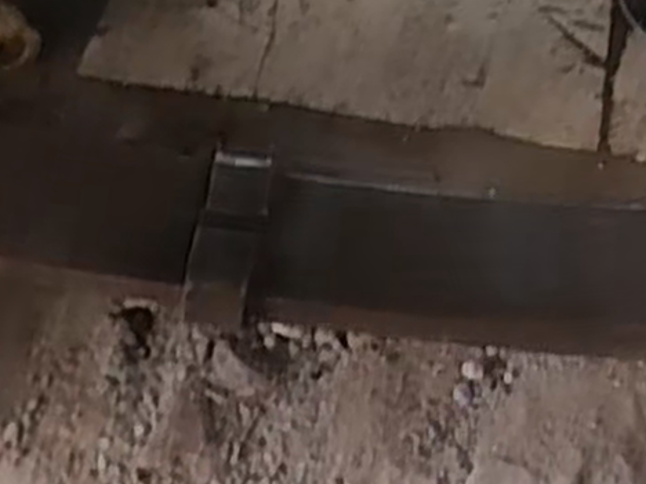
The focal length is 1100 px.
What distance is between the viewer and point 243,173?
19.54 inches

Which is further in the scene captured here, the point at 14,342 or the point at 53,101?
the point at 53,101

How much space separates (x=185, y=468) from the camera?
701mm

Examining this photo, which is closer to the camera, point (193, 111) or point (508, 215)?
point (508, 215)

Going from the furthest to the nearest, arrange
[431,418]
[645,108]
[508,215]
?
[645,108] > [431,418] > [508,215]

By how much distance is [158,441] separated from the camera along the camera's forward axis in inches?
27.89

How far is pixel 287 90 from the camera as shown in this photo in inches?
32.96

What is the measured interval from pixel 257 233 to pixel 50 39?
449 mm

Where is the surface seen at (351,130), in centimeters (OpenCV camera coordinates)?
(2.1, -8.3, 81.6)

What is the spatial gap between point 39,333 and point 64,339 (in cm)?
1.7

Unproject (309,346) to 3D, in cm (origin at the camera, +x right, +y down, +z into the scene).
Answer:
(-0.8, 6.9, 73.7)

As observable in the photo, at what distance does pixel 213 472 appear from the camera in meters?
0.70

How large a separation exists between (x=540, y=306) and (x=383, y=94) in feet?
1.18

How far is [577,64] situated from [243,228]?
437mm

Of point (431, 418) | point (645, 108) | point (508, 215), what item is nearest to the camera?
point (508, 215)

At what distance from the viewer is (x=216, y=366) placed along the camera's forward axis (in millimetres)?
729

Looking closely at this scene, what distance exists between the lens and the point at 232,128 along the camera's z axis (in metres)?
0.82

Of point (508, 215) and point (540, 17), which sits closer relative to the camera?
point (508, 215)

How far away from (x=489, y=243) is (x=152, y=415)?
0.30 metres

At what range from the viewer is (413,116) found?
2.682ft

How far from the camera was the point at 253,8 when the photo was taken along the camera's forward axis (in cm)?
88.0

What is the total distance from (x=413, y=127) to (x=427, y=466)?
0.26m

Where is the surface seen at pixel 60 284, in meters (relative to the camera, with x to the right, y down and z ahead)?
(-0.171, 0.027, 0.758)
